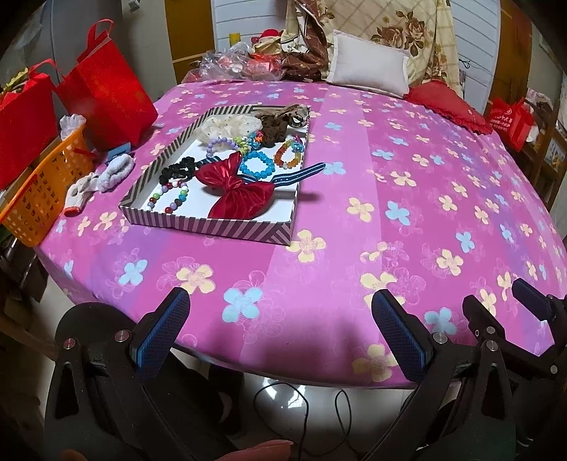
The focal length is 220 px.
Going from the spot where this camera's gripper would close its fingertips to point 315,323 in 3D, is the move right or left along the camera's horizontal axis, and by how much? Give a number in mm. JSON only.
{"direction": "right", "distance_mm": 31}

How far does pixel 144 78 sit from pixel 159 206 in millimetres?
1679

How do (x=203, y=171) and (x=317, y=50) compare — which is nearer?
(x=203, y=171)

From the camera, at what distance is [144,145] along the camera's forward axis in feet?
1.336

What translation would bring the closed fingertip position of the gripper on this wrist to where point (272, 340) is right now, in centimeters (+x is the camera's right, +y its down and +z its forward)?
(-0.7, 5.7, 3.7)

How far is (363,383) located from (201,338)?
0.145 m

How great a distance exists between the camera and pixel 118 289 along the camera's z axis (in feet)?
0.632

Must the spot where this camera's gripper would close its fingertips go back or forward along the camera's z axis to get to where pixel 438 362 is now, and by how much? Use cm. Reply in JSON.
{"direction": "back", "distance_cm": 8.1}

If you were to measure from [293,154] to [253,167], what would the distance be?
7.1 cm

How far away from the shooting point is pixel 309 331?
17.2 cm

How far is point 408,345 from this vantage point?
68 millimetres

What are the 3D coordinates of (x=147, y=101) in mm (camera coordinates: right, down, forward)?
(-308, -300, 370)

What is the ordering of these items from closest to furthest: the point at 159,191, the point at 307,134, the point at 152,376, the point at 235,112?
the point at 152,376 < the point at 159,191 < the point at 307,134 < the point at 235,112

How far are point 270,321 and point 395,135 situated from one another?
0.458 m

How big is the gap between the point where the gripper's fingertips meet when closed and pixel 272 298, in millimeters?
68

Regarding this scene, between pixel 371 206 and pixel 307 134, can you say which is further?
pixel 307 134

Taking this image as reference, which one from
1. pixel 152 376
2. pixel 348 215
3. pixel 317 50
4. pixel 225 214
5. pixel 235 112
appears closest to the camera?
pixel 152 376

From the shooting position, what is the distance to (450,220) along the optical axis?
0.811 ft

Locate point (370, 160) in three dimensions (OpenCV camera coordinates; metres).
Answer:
(0.153, -0.121, 0.335)

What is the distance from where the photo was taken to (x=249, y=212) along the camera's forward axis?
24.4cm

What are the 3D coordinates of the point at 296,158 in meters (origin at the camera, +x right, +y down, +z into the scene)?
(0.024, -0.112, 0.323)

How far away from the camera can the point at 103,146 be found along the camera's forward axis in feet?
1.322

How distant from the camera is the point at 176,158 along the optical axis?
339 mm

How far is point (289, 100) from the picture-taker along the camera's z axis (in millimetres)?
534

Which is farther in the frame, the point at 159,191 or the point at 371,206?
the point at 159,191

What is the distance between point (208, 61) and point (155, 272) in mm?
910
